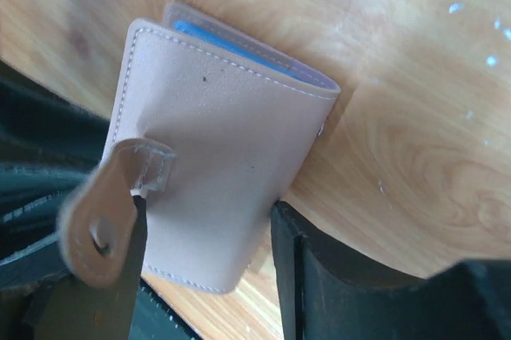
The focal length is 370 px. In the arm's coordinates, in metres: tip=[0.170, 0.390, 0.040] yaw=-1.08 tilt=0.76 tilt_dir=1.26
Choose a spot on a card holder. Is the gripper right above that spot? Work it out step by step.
Card holder: pixel (222, 105)
Going straight down, the gripper lands at: (207, 204)
Offset right in the picture ≈ 0.009 m
Offset up in the picture ≈ 0.042 m
Picture right, in the arm's axes = (cos(yaw), sin(yaw)) = (cos(-1.08), sin(-1.08)) = (0.471, -0.882)
Picture up, in the arm's axes = (-sin(yaw), cos(yaw)) = (0.882, 0.471)
Move = offset right * picture right + offset up * picture up = 0.009 * (0.471, -0.882) + 0.042 * (0.882, 0.471) = (0.041, 0.012) m
Target = tip + move = (0.170, 0.390) + (0.041, 0.012) = (0.211, 0.402) m
Length of the move = sqrt(0.041^2 + 0.012^2) = 0.043 m
Lined up (within 0.02 m)? 0.043 >= 0.02, so no
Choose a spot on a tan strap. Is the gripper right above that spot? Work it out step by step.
Tan strap: pixel (99, 210)
Going straight down, the gripper lands at: (207, 204)
Offset right in the picture ≈ 0.003 m
Offset up in the picture ≈ 0.022 m
Picture right, in the arm's axes = (cos(yaw), sin(yaw)) = (cos(-1.08), sin(-1.08)) = (0.471, -0.882)
Picture up, in the arm's axes = (-sin(yaw), cos(yaw)) = (0.882, 0.471)
Move = offset right * picture right + offset up * picture up = 0.003 * (0.471, -0.882) + 0.022 * (0.882, 0.471) = (0.021, 0.008) m
Target = tip + move = (0.170, 0.390) + (0.021, 0.008) = (0.191, 0.398) m
Length of the move = sqrt(0.021^2 + 0.008^2) = 0.022 m
Lined up (within 0.02 m)? 0.022 >= 0.02, so no
